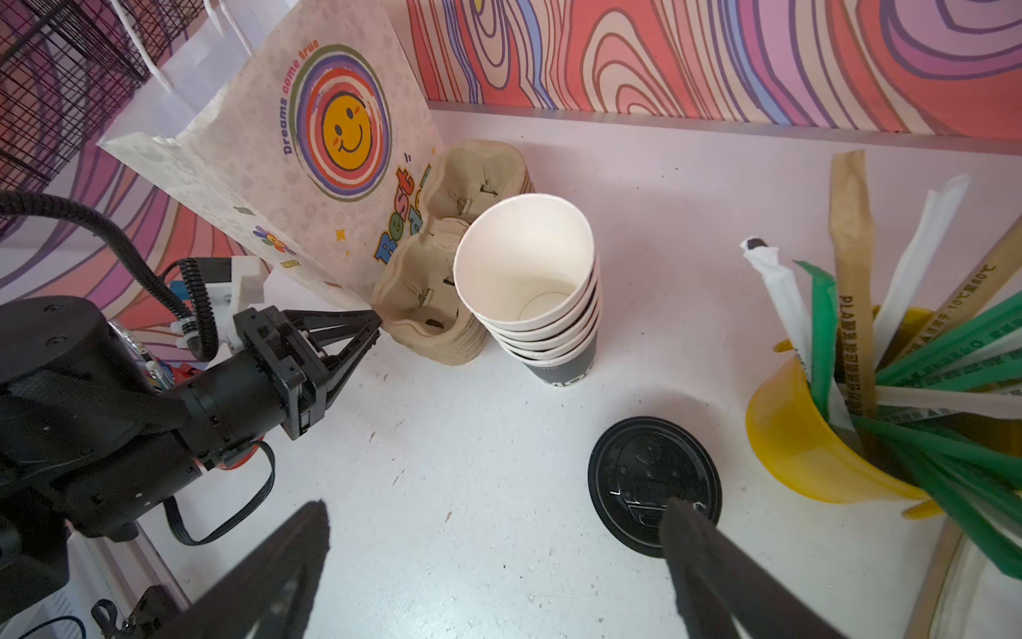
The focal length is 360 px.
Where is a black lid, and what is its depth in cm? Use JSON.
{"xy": [651, 464], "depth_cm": 28.4}
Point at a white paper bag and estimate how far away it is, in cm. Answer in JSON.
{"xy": [299, 156], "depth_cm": 29.1}
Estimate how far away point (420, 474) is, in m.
0.372
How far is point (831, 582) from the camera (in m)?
0.249
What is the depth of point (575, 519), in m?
0.313
